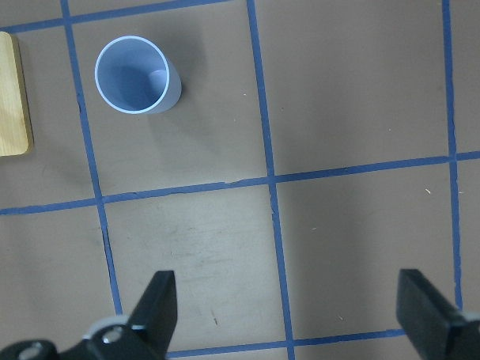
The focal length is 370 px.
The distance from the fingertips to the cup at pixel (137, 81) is 15.6 inches.
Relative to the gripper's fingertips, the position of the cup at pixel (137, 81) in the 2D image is higher.
